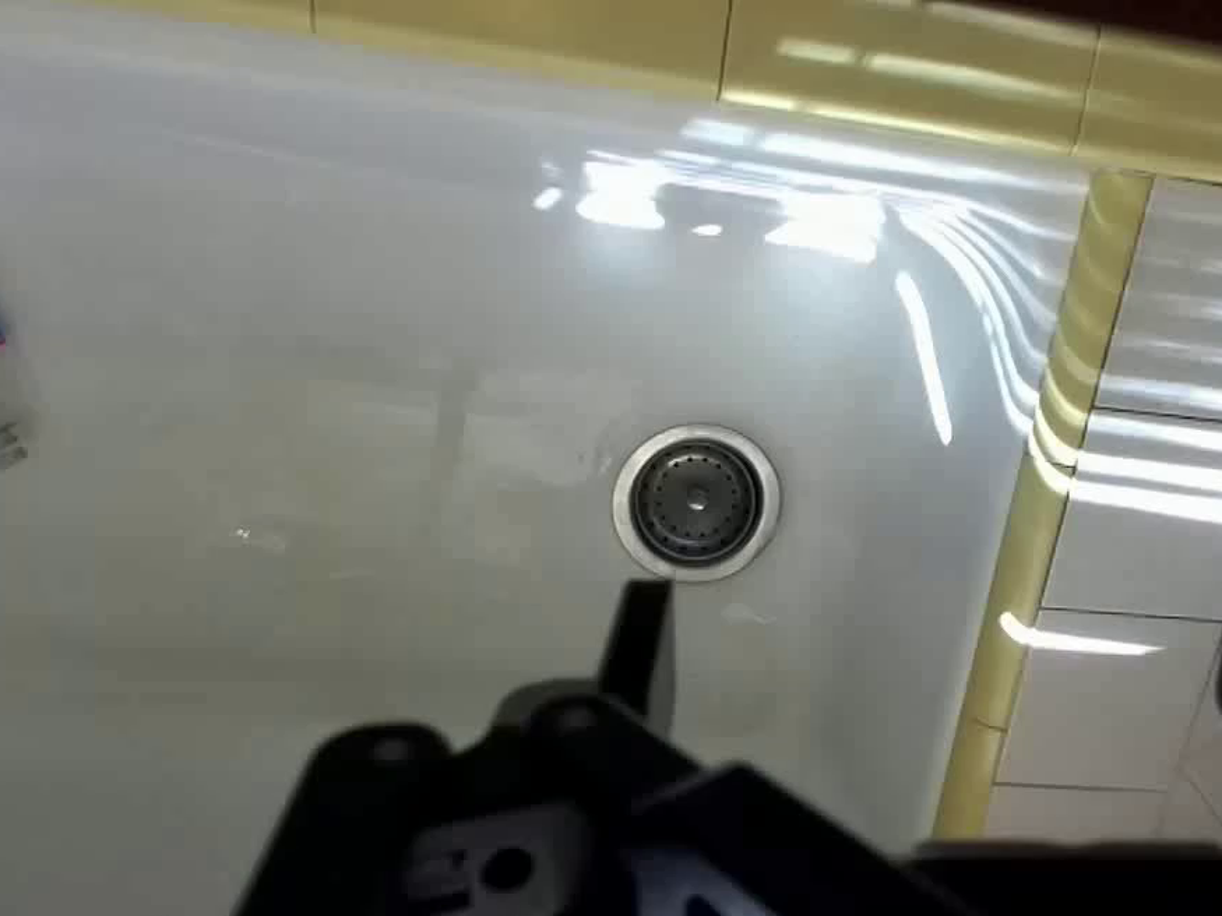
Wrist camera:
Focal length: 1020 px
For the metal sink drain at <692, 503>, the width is 11.2 cm.
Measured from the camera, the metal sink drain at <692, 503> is 69.1 cm away.
